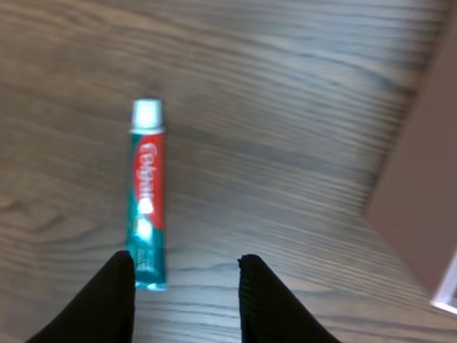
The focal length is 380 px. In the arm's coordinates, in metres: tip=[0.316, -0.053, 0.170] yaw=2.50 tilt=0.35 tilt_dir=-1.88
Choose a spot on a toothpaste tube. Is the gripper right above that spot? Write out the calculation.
Toothpaste tube: pixel (146, 204)
Where the gripper would land: (217, 151)
Offset right in the picture ≈ -0.049 m
Offset up in the picture ≈ -0.037 m
Picture right, in the arm's axes = (cos(yaw), sin(yaw)) = (cos(2.50), sin(2.50)) = (-0.801, 0.598)
Picture up, in the arm's axes = (-sin(yaw), cos(yaw)) = (-0.598, -0.801)
Move = offset right * picture right + offset up * picture up = -0.049 * (-0.801, 0.598) + (-0.037) * (-0.598, -0.801) = (0.061, 0.000) m
Target = tip + move = (0.316, -0.053) + (0.061, 0.000) = (0.377, -0.053) m
Length of the move = sqrt(0.061^2 + 0.000^2) = 0.061 m
Lined up (within 0.02 m)? 0.061 >= 0.02, so no
